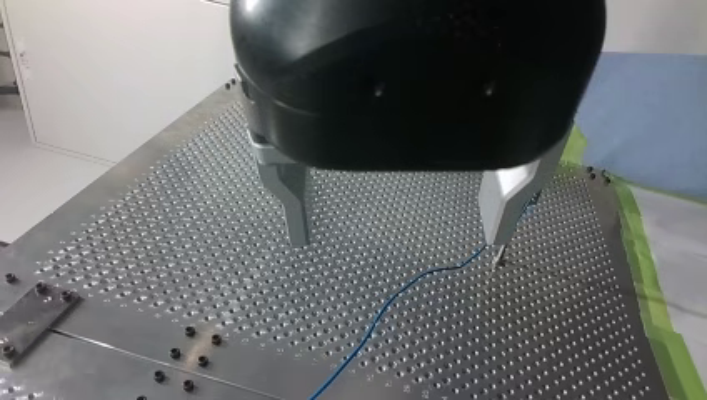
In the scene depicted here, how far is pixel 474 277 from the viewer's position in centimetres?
69.6

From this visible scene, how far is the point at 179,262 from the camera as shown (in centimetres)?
62.6

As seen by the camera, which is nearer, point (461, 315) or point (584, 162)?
point (461, 315)

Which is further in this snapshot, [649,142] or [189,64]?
[189,64]

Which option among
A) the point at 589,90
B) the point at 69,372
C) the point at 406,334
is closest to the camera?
the point at 69,372

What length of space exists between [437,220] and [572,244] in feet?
0.712

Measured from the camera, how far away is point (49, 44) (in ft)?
5.708

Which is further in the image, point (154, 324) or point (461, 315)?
point (461, 315)

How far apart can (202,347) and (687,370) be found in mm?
573

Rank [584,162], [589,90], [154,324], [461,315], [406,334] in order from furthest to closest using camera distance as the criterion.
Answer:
[589,90], [584,162], [461,315], [406,334], [154,324]

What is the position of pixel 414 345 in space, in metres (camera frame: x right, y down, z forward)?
(0.063, 0.149, 0.579)

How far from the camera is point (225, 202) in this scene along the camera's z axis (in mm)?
743

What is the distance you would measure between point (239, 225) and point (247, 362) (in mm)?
233

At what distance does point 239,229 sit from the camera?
698mm

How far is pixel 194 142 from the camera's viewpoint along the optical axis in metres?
0.868

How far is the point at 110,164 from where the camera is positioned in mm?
1971

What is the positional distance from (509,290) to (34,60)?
1.871 meters

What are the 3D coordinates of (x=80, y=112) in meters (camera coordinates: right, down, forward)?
(-1.028, -0.382, 1.879)

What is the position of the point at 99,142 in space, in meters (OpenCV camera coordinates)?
(-0.987, -0.278, 1.931)

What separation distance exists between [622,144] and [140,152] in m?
1.058

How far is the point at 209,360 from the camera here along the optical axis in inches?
20.34

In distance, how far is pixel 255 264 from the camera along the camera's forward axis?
64.7 centimetres

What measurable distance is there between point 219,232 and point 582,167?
747 millimetres
